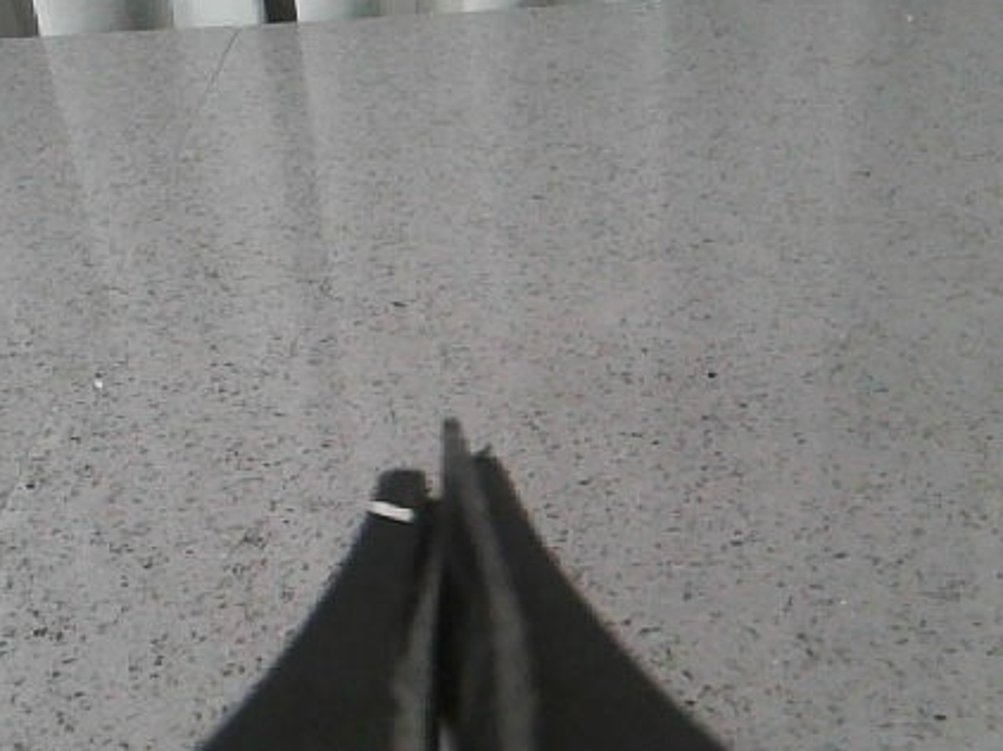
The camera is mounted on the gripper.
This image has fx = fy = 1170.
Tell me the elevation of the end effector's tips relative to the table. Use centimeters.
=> 16.4
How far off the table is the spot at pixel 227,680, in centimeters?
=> 0.0
